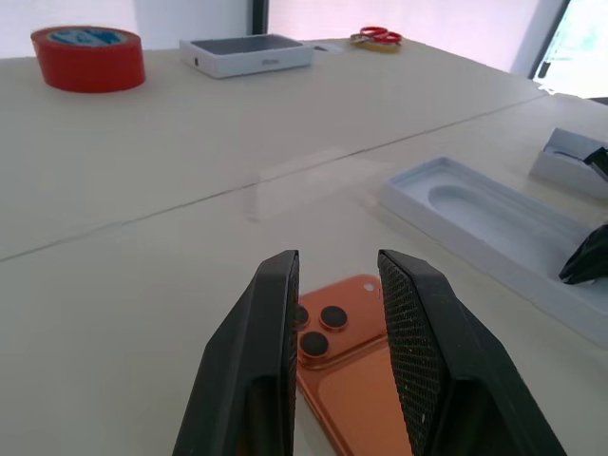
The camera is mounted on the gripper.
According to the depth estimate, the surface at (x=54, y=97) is 404mm from the camera.
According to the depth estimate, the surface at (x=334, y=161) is 357mm from the camera.
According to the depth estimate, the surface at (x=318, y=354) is 172mm from the camera.
